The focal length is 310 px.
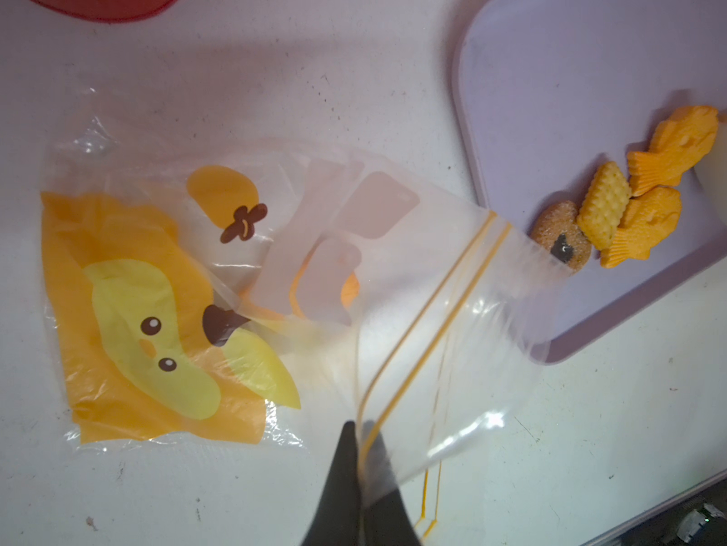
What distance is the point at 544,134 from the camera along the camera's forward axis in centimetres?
19.4

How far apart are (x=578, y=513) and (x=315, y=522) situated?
390 millimetres

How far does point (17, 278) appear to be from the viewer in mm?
134

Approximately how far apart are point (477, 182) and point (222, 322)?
15.9 centimetres

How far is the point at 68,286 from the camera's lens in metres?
0.132

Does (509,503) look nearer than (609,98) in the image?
No

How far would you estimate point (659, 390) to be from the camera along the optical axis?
0.303 meters

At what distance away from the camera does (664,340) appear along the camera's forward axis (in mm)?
285

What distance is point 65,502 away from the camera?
0.167m

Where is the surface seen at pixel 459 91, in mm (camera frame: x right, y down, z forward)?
(52, -92, 166)

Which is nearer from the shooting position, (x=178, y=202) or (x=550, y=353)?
(x=178, y=202)

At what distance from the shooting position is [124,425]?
0.161m

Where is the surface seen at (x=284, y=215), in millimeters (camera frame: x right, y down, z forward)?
(-41, -28, 157)

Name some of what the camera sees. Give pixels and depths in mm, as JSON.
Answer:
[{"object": "resealable bag", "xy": [183, 303], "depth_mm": 137}, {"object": "lilac tray", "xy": [557, 94], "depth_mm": 189}]

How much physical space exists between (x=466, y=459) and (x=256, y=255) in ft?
0.738

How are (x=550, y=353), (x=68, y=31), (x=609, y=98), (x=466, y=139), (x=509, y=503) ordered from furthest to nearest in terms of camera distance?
(x=509, y=503) > (x=550, y=353) > (x=609, y=98) > (x=466, y=139) > (x=68, y=31)

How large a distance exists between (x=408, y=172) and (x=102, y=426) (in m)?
0.209

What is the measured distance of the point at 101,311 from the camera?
133 millimetres
